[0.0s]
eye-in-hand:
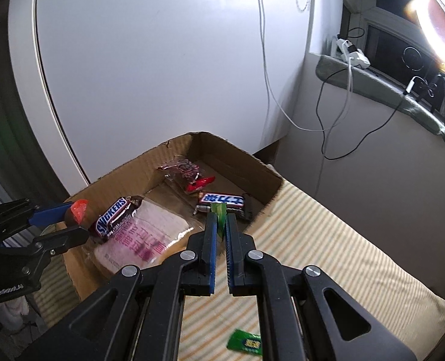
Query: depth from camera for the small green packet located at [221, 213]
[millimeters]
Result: 124 millimetres, roughly.
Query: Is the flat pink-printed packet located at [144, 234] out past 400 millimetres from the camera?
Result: No
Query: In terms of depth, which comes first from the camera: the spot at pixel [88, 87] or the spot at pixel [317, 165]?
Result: The spot at pixel [88, 87] is nearer the lens.
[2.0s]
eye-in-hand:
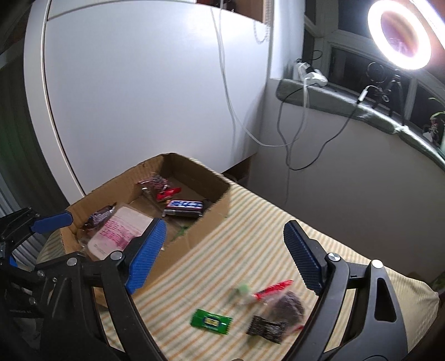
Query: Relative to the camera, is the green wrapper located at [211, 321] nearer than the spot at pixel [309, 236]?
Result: Yes
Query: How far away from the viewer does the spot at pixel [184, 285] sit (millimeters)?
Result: That's 191 millimetres.
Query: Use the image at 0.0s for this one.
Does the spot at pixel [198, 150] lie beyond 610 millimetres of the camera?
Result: No
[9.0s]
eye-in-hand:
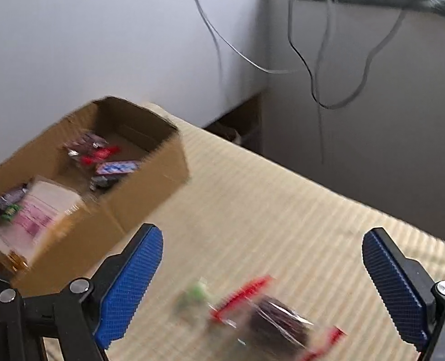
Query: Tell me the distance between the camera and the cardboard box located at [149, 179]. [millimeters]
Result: Roughly 258 millimetres from the viewpoint.
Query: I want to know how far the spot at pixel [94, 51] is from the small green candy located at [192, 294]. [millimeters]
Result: About 350 millimetres, straight-line.
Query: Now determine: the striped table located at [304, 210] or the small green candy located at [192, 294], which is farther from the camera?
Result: The striped table sits farther back.
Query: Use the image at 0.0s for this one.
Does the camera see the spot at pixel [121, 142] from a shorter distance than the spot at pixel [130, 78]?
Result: No
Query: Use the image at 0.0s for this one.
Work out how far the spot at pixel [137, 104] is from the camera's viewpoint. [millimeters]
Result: Close to 245 millimetres.
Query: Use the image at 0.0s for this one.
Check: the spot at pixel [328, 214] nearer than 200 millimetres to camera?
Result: No
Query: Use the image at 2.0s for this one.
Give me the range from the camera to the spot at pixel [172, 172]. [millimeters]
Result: I'd say 359 millimetres.
